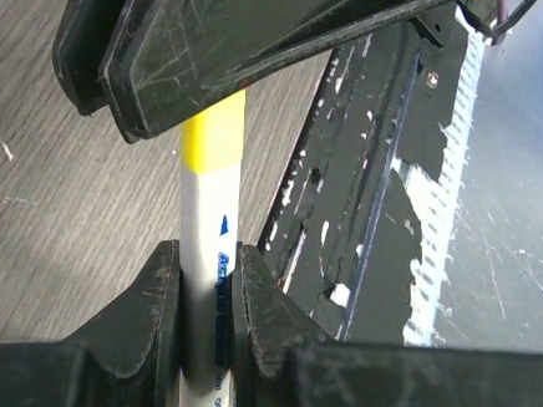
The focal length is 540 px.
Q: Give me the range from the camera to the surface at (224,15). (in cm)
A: 8.5 cm
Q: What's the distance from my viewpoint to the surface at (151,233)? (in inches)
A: 8.6 in
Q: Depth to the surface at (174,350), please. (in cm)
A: 10.6 cm
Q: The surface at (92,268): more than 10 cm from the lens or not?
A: yep
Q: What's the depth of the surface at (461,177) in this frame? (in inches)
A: 15.0 in
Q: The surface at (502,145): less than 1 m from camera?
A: yep
